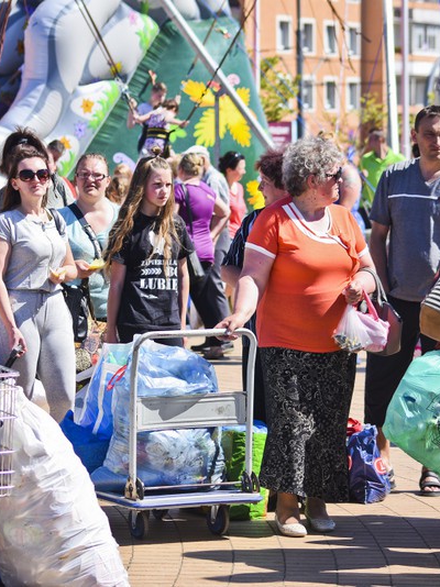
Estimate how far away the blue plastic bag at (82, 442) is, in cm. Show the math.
Endpoints: (68, 412), (102, 464)
True size ≈ 31.5 cm
Size in the image = √((102 - 68)² + (464 - 412)²) = 62 px
Focal length ≈ 2360 px
Distance from the camera = focal length · true size / size in the image = 2360 · 31.5 / 62 = 1199.0 cm
